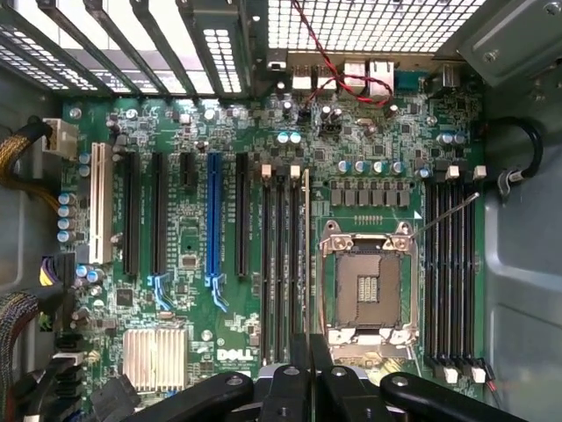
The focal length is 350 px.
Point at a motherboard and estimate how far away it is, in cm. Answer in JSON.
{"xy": [229, 228], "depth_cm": 26.1}
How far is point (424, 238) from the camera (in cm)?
26.6
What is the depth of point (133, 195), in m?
0.254
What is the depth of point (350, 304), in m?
0.261
